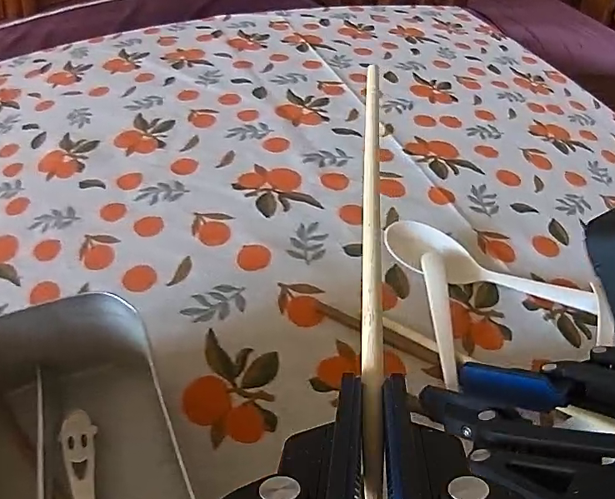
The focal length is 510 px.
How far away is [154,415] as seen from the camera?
22.9cm

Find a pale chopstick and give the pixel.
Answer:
[371, 229]

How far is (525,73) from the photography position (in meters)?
0.539

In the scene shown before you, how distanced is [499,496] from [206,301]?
0.743ft

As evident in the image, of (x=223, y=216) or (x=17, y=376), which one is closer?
(x=17, y=376)

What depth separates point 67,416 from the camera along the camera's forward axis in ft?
0.732

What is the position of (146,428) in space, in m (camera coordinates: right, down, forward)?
(-0.078, 0.083, 0.223)

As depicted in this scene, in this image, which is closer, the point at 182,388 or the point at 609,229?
the point at 609,229

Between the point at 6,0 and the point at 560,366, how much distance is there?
1291 millimetres

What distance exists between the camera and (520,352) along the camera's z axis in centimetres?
26.2

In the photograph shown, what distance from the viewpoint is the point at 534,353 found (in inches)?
10.32

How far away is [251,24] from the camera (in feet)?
1.930

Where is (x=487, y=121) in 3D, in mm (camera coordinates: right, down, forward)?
(164, -120, 444)

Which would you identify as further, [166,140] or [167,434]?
[166,140]

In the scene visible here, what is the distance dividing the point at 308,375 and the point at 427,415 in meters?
0.062

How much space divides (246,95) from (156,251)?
0.669 ft

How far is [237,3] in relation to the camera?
37.40 inches

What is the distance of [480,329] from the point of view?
0.274 metres
